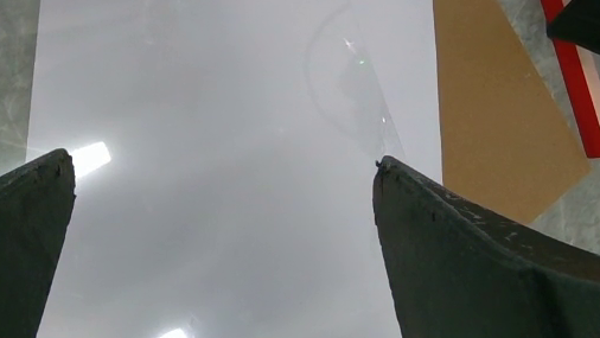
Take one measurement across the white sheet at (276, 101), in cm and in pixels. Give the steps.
Actual span ~ 29.8 cm
Endpoints: (32, 99), (437, 103)
Span in the image = sqrt((437 - 32)**2 + (103 - 99)**2) = 405 px
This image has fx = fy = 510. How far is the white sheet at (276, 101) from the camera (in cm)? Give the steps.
Depth = focal length * actual span / span in the image = 510 * 29.8 / 405 = 37.5 cm
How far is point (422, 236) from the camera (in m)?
0.109
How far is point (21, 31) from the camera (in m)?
0.324
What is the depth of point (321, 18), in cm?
38.9
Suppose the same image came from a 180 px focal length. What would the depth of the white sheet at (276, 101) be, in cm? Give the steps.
Depth = focal length * actual span / span in the image = 180 * 29.8 / 405 = 13.2 cm
